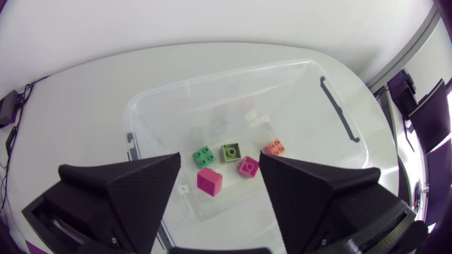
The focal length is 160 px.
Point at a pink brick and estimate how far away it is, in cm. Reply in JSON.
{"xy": [248, 166], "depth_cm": 28.4}
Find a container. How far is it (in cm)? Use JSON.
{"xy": [253, 105], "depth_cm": 25.1}
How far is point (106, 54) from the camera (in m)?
0.369
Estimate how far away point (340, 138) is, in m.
0.206
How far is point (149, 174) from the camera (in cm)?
6.6
